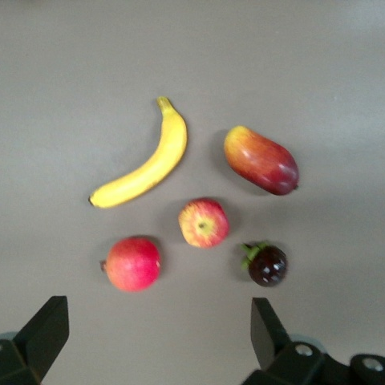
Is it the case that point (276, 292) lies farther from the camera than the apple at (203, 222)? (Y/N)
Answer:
Y
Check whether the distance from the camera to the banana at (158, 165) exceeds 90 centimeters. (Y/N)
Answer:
N
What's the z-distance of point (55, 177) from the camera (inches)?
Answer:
Approximately 18.7 inches.
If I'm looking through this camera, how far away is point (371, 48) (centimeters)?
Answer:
Close to 46.0 centimeters.
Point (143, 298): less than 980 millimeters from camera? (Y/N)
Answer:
Y
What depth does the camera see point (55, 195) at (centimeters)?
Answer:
It's 47.8 centimeters away.
